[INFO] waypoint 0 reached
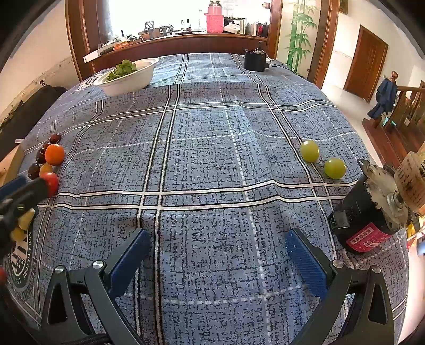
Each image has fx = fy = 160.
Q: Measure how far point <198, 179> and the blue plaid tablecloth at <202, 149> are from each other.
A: ~0.040 m
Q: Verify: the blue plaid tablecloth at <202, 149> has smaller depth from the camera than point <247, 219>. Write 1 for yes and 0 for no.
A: 0
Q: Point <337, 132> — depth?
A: Roughly 0.176 m from the viewpoint.
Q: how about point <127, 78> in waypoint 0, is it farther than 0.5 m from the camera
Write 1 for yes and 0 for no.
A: 0
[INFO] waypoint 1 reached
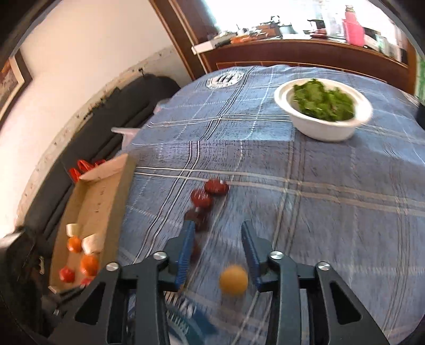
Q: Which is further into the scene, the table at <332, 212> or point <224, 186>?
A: Point <224, 186>, I'd say.
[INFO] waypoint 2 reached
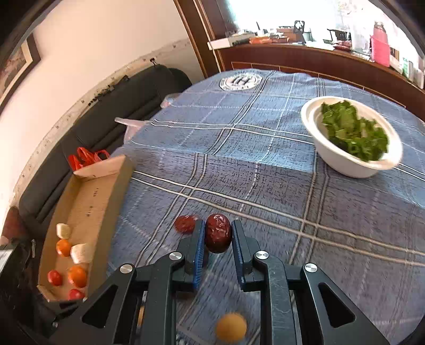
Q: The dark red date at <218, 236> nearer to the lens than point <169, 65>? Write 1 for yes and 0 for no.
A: 1
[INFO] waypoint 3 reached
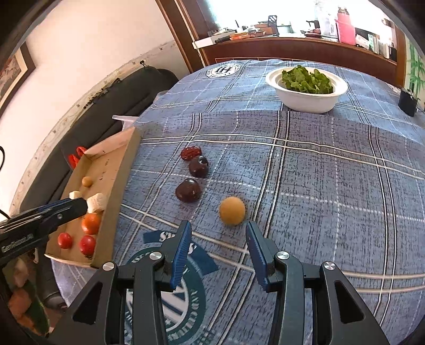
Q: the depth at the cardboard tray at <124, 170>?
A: Approximately 0.258 m.
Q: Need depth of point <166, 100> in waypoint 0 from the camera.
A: Point <166, 100> in waypoint 0 sits about 0.237 m away.
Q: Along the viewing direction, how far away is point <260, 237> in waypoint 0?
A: Around 0.113 m.
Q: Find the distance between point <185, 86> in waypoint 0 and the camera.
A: 0.245 m, roughly.
